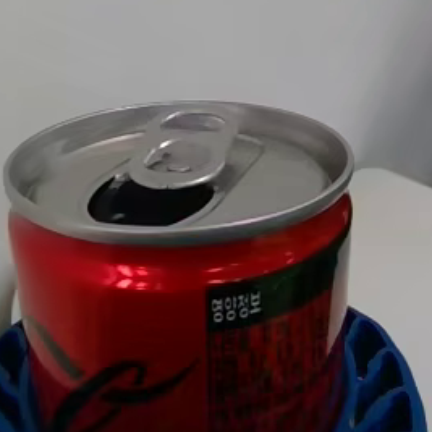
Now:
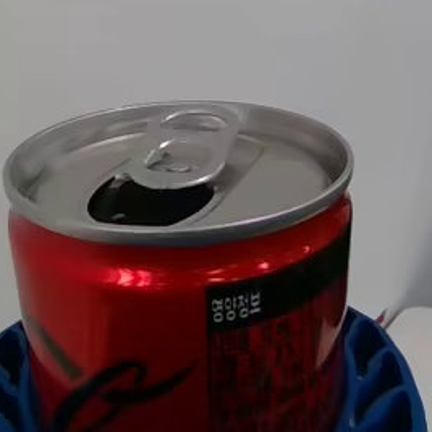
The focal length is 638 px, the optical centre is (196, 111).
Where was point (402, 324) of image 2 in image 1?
[354, 177]
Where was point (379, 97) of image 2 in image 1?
out of view
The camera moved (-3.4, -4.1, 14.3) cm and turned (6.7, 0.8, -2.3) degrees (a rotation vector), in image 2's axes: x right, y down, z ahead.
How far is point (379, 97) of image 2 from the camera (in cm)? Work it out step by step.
Same point in image 1: out of view, so can't triangulate
Depth ≈ 49.5 cm
